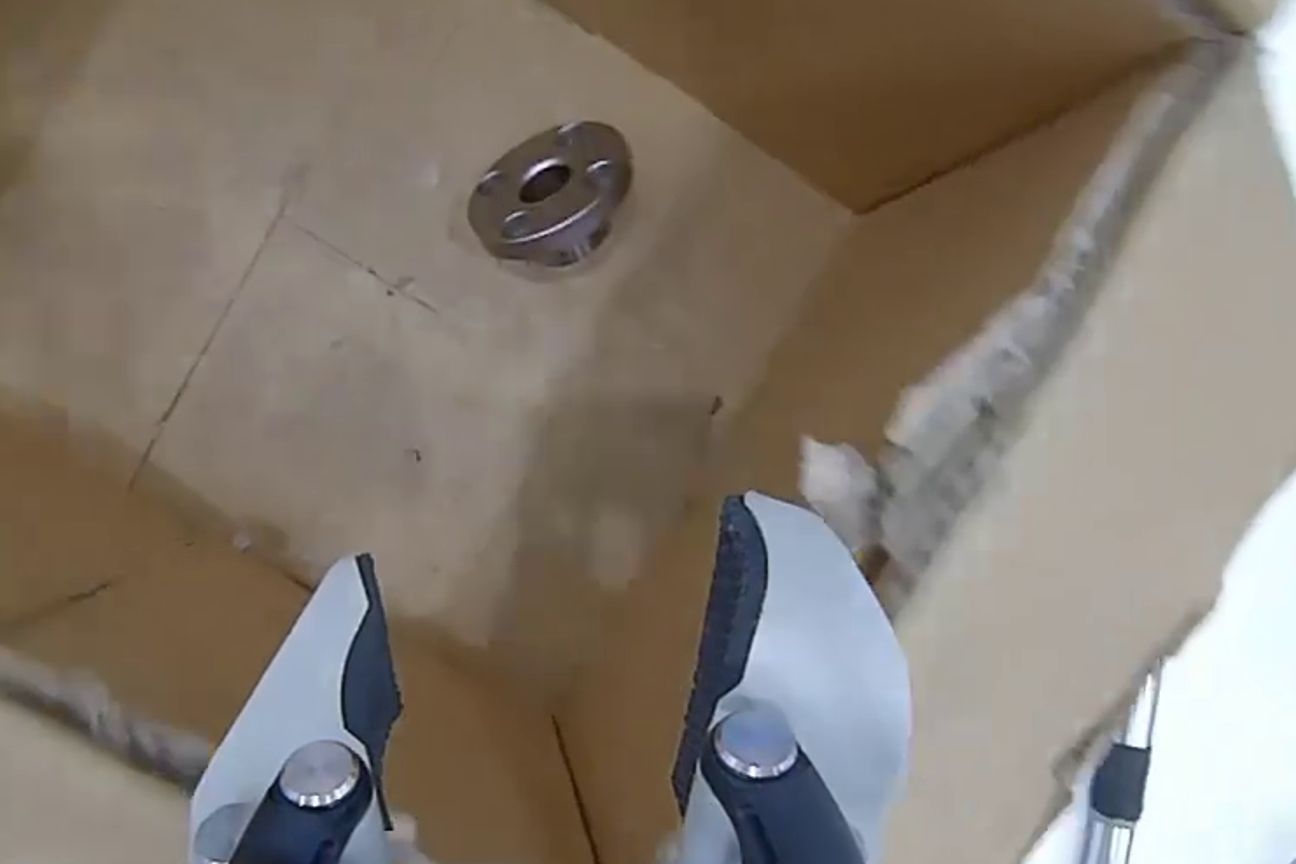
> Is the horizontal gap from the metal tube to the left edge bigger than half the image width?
yes
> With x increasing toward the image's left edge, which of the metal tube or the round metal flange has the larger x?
the round metal flange
